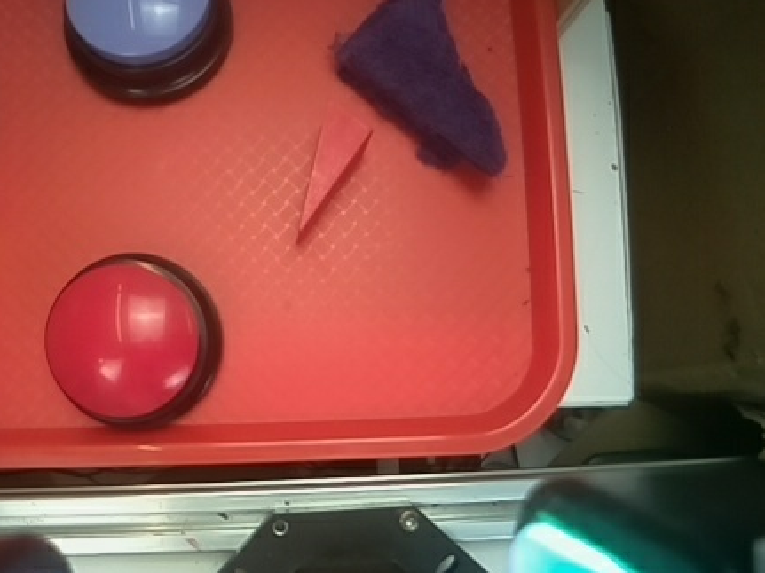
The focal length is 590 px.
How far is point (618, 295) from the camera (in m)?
0.31
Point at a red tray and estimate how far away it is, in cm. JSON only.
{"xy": [528, 192], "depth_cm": 30.0}
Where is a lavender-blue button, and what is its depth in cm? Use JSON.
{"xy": [139, 4], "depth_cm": 26.8}
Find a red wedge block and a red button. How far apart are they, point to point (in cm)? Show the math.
Red wedge block: at (332, 171), depth ~ 27.7 cm
Red button: at (128, 337), depth ~ 26.2 cm
Difference across the image ~ 12.2 cm
Depth difference = 27.7 - 26.2 = 1.5 cm
Total distance = sqrt(difference across the image**2 + depth difference**2) = sqrt(12.2**2 + 1.5**2) = 12.3 cm
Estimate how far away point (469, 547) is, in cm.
28.0
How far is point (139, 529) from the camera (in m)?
0.28
